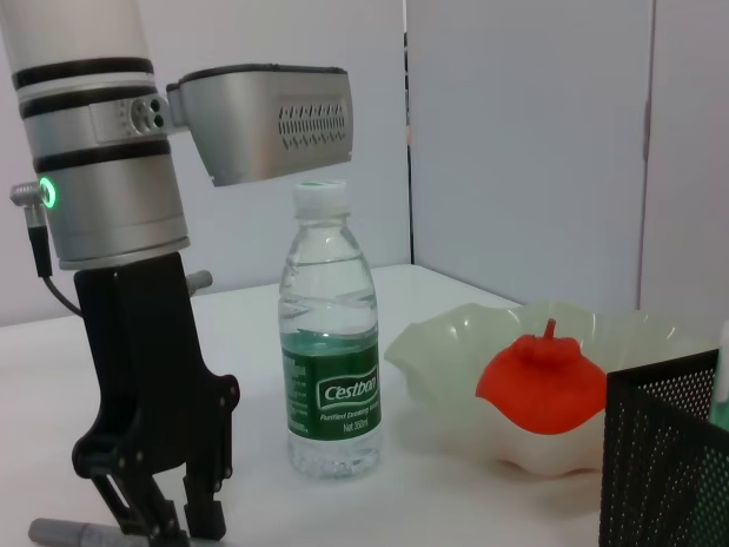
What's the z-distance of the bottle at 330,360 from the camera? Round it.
16 inches.
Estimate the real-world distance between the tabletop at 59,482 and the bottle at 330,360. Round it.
7 inches.
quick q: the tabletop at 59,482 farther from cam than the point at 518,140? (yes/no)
No.
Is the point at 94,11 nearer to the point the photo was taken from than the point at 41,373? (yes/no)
Yes.
